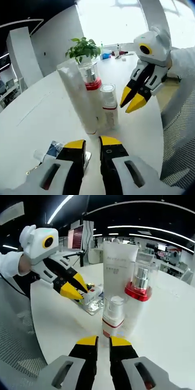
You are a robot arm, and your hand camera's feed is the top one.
Estimate how far from the lens the tall white tube at x=77, y=97 is. (in centimeters) Answer in JSON.
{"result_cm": 12.2}
Estimate how far from the lens the potted plant at x=83, y=48 is. (in centimeters) Answer in JSON.
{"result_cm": 78.5}
Estimate how far from the lens the red collar at x=93, y=85 is. (in centimeters) Answer in JSON.
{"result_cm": 16.5}
